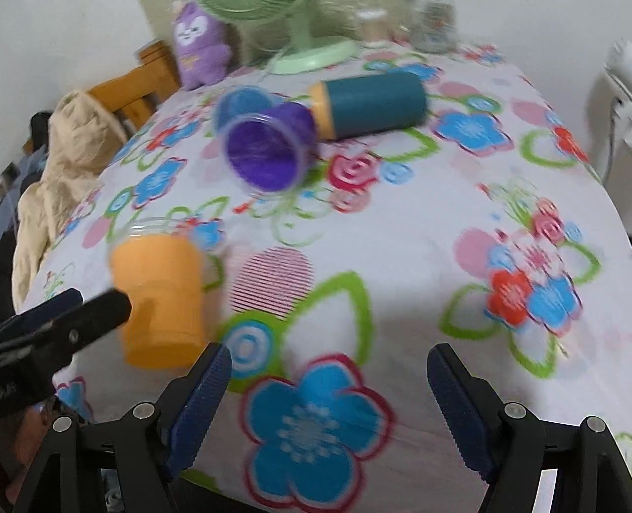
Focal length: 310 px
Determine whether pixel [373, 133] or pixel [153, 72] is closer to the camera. pixel [373, 133]
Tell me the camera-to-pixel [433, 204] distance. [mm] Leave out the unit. 218
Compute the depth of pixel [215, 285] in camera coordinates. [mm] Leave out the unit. 226
